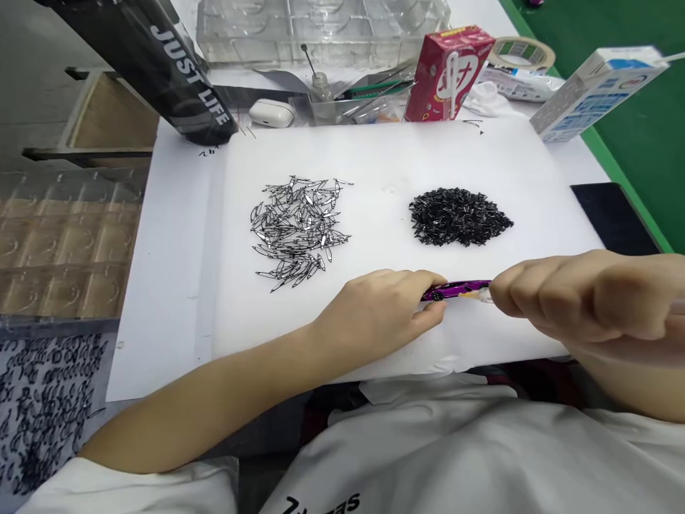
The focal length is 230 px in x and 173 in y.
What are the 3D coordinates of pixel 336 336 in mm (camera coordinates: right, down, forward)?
(-3, 69, 146)

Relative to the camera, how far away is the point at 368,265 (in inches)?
9.03

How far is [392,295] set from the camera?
0.148m

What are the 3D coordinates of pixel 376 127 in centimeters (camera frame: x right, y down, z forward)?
(4.7, -23.0, 30.0)

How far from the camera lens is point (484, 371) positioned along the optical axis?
32.0 cm

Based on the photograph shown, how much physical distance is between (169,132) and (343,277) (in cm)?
35.6

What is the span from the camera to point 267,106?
0.313 metres

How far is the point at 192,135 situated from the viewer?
31.7 centimetres

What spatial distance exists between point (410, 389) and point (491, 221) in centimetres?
28.9

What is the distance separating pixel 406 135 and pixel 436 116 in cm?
5.9

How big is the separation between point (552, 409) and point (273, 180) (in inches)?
17.44

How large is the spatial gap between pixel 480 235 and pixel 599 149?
0.302m

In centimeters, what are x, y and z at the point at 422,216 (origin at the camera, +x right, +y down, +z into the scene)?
(8.9, -5.9, 24.1)

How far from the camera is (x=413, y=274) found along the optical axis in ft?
0.555

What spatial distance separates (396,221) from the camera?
246mm

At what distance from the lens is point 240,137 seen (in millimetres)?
303

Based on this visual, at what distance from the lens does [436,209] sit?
24.1cm
